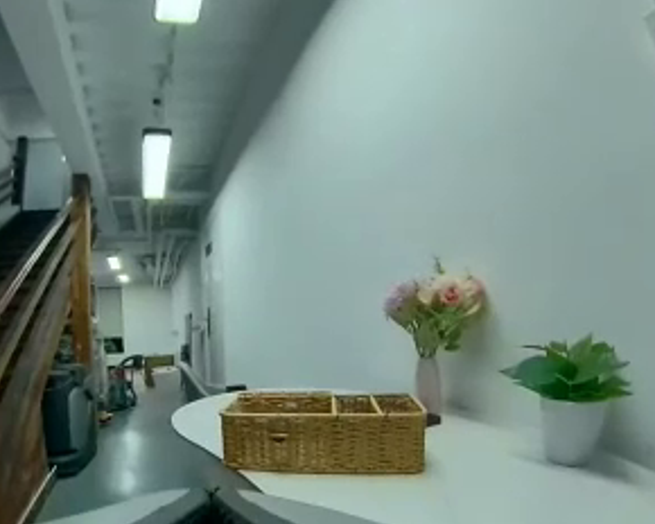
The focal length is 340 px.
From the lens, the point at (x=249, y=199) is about 2.4 meters away.
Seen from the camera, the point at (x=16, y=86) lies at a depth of 2.6 meters.
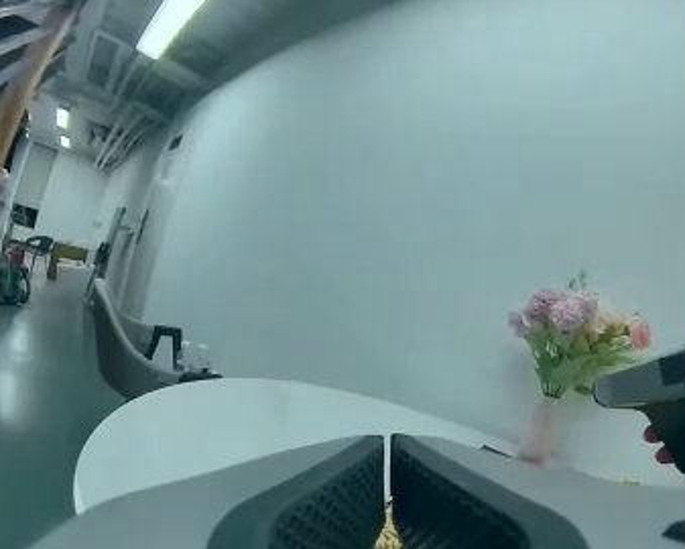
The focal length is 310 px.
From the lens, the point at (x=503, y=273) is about 0.6 meters away.
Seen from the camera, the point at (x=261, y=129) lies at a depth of 1.6 meters.
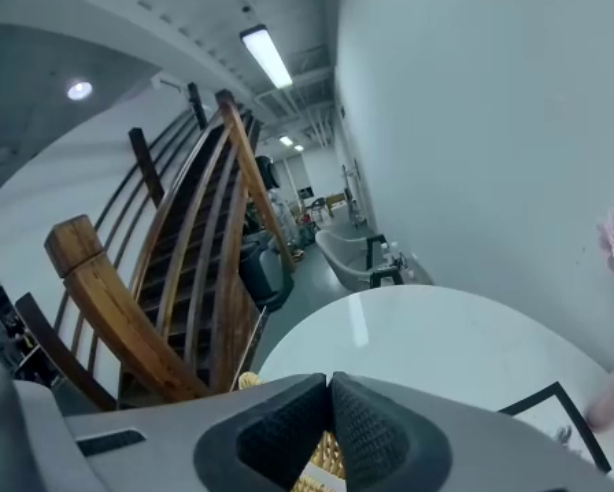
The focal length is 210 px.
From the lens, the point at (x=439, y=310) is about 0.4 meters away.
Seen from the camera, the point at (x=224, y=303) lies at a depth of 1.5 meters.
